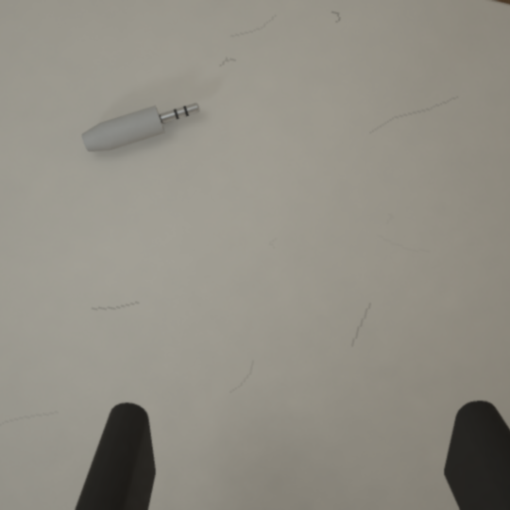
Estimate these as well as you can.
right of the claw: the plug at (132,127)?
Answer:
No.
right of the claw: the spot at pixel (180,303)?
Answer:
No.
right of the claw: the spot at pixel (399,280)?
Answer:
Yes.
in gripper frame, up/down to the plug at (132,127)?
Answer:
2.0 in up.
